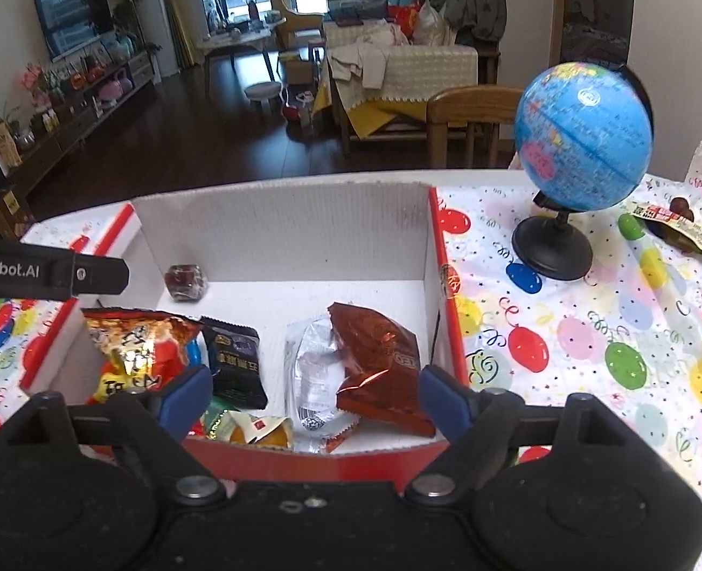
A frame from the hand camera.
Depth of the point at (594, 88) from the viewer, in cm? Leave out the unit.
25.1

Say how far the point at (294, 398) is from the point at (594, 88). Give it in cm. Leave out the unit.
33.2

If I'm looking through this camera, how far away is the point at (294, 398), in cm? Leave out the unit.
26.5

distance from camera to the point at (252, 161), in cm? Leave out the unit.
211.1

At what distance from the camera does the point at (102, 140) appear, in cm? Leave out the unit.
262.4

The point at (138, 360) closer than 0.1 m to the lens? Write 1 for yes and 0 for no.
0

